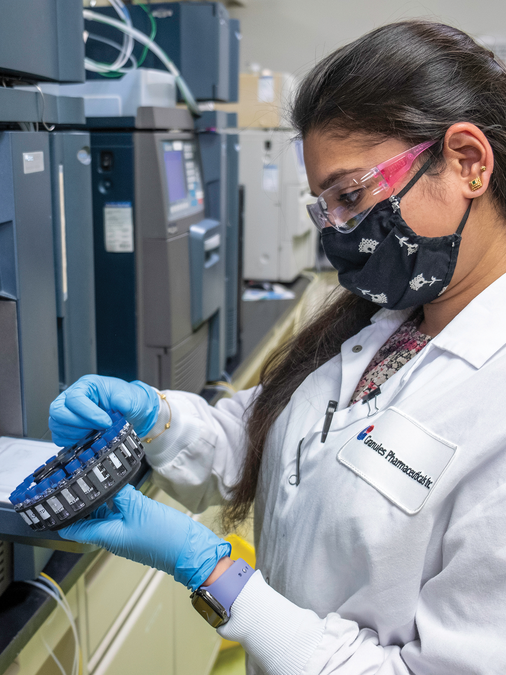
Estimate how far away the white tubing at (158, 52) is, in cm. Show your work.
Edge pixels: (83, 11), (199, 114)
True span ≈ 35.8 cm
Span in the image = √((199 - 83)² + (114 - 11)²) = 155 px
Focal length ≈ 700 px
Distance from the camera = focal length × true span / span in the image = 700 × 35.8 / 155 = 161.7 cm
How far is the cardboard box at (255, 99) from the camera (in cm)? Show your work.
Edge pixels: (215, 104), (292, 103)
True span ≈ 32.2 cm
Span in the image = √((292 - 215)² + (104 - 103)²) = 77 px
Distance from the camera = focal length × true span / span in the image = 700 × 32.2 / 77 = 292.7 cm
